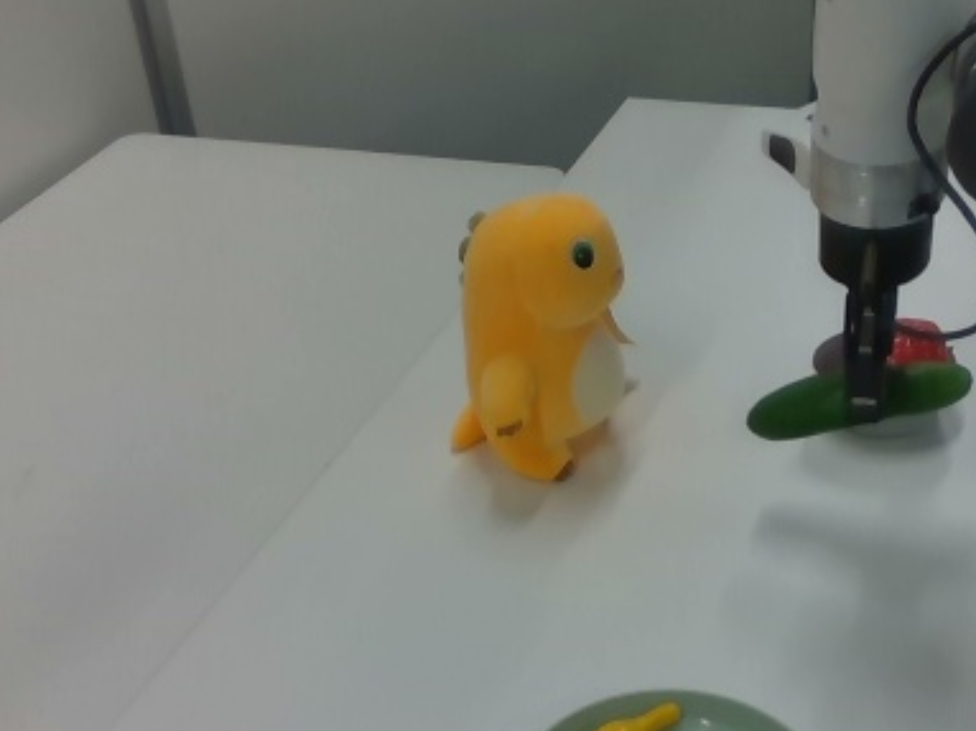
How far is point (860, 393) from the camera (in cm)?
108.3
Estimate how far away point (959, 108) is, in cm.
86.8
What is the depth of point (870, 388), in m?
1.08
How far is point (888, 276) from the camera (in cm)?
102.7
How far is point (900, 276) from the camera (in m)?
1.03
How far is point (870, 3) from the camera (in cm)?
88.9
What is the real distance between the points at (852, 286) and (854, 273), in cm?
1.1
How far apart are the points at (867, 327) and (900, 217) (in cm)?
8.7
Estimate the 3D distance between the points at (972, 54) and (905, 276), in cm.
17.7
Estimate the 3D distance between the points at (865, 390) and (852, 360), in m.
0.04
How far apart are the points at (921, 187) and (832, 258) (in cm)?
8.3
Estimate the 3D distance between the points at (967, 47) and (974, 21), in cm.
2.0
